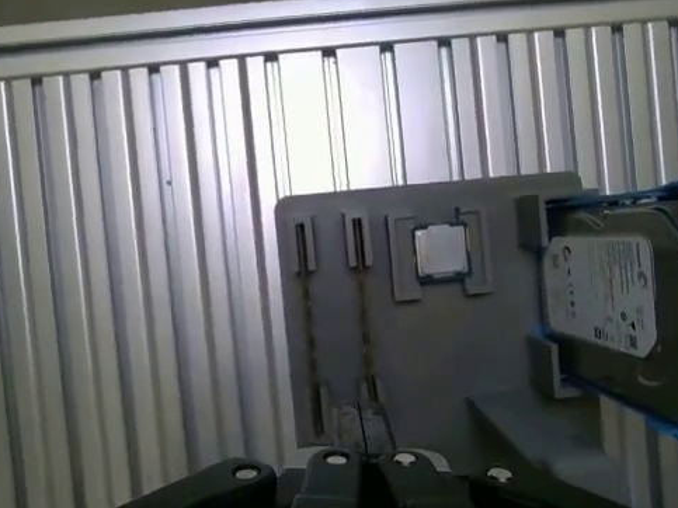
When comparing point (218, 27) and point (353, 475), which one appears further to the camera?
point (218, 27)

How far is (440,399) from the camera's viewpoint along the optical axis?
0.373m

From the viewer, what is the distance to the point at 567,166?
38.5 cm

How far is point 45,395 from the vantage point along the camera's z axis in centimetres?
36.9

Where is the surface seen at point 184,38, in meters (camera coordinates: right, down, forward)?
(-0.105, -0.147, 0.370)

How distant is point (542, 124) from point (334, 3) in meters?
0.163

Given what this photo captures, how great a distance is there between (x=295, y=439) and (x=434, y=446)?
0.093 metres

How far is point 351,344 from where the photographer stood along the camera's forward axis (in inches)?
14.48

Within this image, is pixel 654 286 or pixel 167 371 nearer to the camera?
pixel 654 286

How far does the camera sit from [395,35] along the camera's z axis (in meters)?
0.373

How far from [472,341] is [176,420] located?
20.6 centimetres

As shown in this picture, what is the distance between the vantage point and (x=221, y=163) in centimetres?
37.2

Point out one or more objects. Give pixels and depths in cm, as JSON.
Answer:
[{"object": "ram", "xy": [360, 326], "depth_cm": 36.8}]

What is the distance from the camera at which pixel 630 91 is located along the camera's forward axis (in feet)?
1.252

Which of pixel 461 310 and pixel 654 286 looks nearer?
pixel 654 286

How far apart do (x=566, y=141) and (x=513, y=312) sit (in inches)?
4.88

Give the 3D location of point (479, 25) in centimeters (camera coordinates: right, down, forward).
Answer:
(9.5, -15.4, 37.5)

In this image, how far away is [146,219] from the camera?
14.52 inches
